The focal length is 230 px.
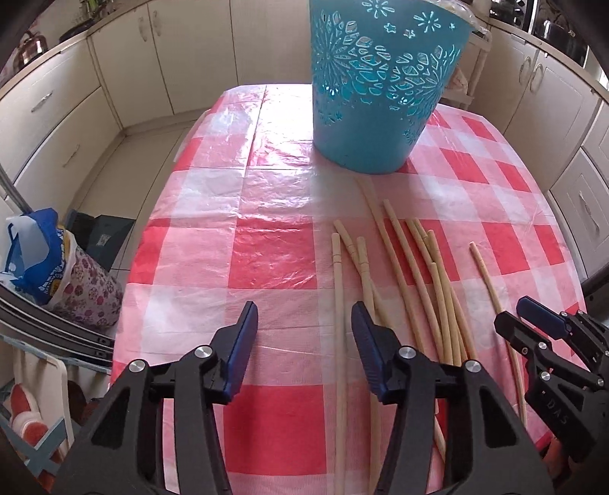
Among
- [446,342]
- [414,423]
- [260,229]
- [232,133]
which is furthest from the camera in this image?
[232,133]

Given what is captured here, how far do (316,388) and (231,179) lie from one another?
0.555 ft

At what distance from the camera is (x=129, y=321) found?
11.9cm

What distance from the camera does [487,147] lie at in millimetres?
251

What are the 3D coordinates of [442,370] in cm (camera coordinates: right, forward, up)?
(5.3, 6.9, -4.7)

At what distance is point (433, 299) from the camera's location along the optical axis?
5.52 inches

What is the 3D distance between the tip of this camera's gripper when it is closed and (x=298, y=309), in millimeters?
5

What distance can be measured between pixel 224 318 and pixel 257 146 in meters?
0.165

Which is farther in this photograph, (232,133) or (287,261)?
(232,133)

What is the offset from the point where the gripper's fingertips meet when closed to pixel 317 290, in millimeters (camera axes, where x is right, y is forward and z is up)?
(9, 11, 8)

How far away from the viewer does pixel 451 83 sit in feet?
2.088

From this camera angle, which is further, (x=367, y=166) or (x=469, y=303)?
(x=367, y=166)

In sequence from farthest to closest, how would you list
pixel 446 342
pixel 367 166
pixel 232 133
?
pixel 232 133 > pixel 367 166 > pixel 446 342

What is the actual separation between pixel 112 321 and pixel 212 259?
24.94 inches

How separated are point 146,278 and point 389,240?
0.176 m

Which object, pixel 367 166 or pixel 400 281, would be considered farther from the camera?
pixel 367 166

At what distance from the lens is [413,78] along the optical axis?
4.33 inches

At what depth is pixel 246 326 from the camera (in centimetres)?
10.0

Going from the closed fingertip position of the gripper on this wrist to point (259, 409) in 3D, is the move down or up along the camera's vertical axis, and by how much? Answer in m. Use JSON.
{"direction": "down", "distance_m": 0.052}

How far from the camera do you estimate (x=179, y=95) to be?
0.846 metres

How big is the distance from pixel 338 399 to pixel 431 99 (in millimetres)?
209

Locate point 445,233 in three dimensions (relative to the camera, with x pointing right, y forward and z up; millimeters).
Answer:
(119, 170, 12)

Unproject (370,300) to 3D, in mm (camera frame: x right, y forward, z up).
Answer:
(41, 137, -32)

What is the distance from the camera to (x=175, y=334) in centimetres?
11.9

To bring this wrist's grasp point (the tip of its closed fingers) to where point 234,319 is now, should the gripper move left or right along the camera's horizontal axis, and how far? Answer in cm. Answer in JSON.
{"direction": "left", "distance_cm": 4.0}

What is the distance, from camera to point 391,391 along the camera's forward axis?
6.3 cm

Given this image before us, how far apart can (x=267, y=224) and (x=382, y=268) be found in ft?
0.282
